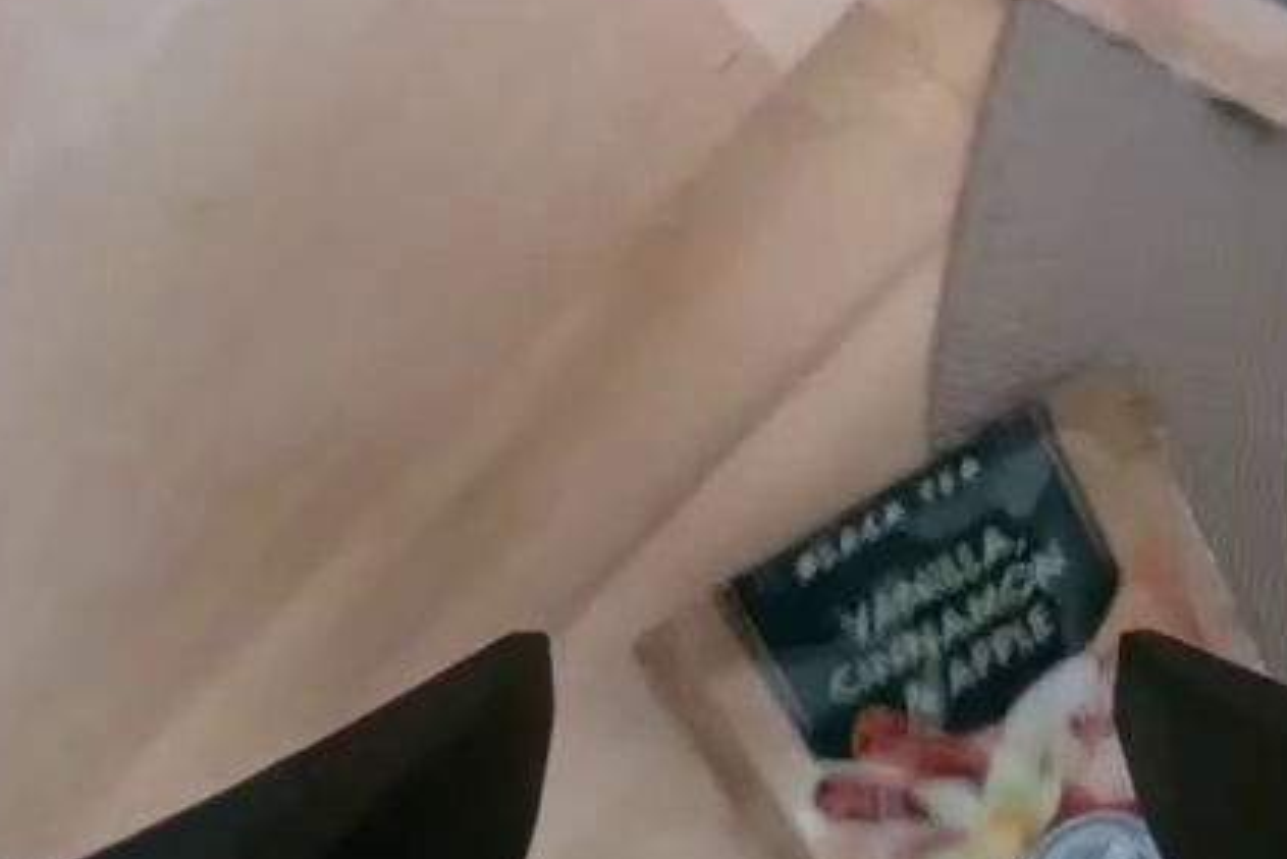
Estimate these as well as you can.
If you cut the picture in two and binned the half without the brown tea packet near 881,680, which half, left or right, did you bin?
Answer:
left
Which way should the brown tea packet near 881,680 slide to get closer to the centre of the photo, left or right?
Answer:
left
